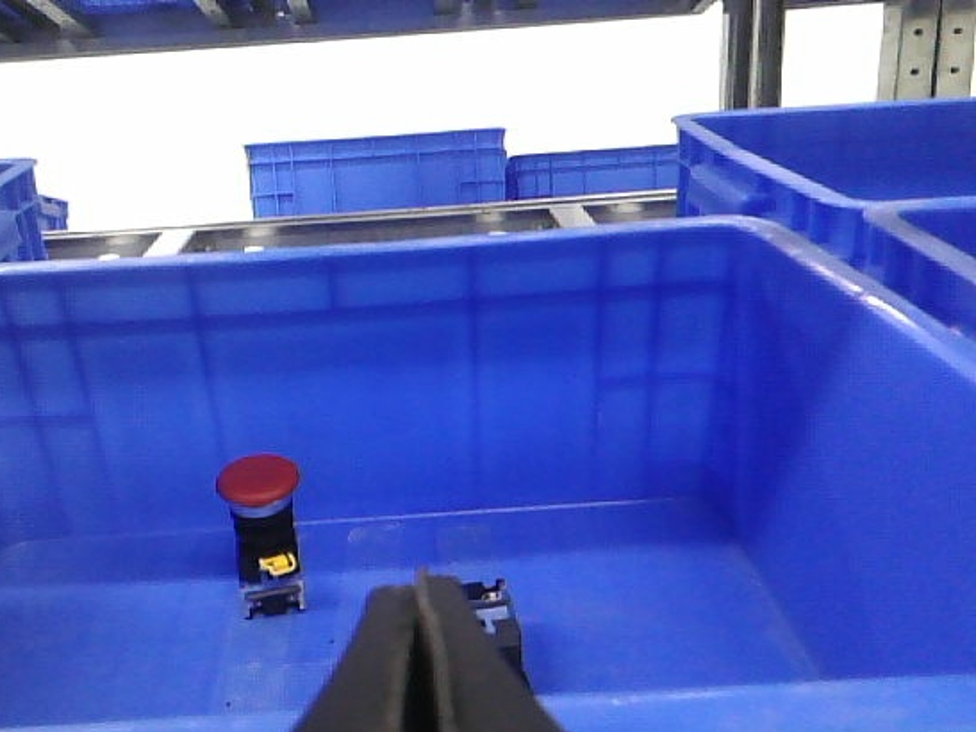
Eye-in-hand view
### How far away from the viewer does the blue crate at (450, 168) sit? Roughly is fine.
roughly 1443 millimeters

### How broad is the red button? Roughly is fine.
roughly 37 millimeters

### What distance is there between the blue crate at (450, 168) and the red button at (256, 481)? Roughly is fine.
roughly 1132 millimeters

